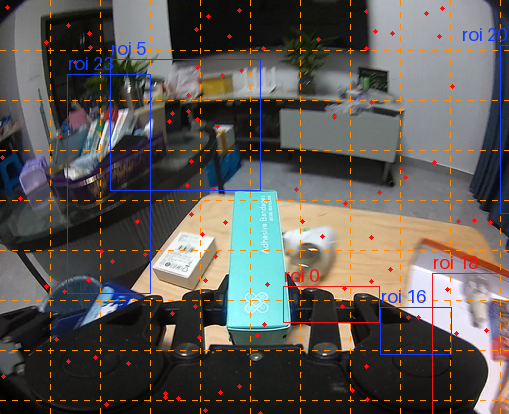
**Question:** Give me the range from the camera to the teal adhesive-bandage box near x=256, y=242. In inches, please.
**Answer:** The depth is 4.9 inches.

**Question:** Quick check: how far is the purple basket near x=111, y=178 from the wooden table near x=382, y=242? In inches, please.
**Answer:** approx 18.6 inches

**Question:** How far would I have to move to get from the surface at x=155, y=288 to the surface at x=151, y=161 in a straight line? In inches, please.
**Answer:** Just about 11.2 inches.

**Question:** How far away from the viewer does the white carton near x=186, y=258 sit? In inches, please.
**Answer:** I'd estimate 11.6 inches.

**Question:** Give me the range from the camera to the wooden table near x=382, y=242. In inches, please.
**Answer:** 13.0 inches, roughly.

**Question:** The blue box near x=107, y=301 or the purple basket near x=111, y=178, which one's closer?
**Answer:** The blue box sits closer.

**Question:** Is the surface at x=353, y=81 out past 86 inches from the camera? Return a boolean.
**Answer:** False

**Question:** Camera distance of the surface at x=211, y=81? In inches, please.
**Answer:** Maybe 53.2 inches.

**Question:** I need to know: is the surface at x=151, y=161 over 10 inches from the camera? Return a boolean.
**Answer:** True

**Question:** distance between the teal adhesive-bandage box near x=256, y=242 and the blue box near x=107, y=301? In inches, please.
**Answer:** Best guess: 4.7 inches.

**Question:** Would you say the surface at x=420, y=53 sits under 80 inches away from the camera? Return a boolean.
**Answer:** True

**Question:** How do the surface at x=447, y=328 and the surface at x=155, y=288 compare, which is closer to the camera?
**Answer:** The surface at x=447, y=328 is closer to the camera.

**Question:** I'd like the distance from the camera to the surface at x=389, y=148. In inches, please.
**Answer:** Roughly 39.6 inches.

